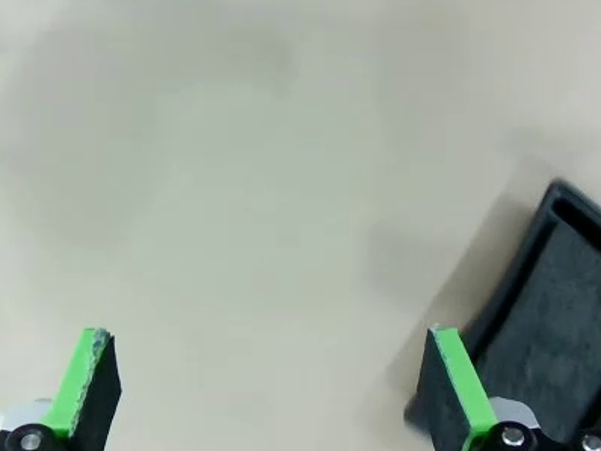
the point at [411, 421] camera depth:
32.5cm
the point at [337, 269] depth from viewpoint:
35.8cm
Euclidean distance the point at [591, 409] to the point at [560, 236]:
12.8cm
the point at [378, 293] depth value:
35.6cm
the point at [234, 202] depth from viewpoint:
36.1cm
the point at [41, 237] distance to camera:
35.9cm
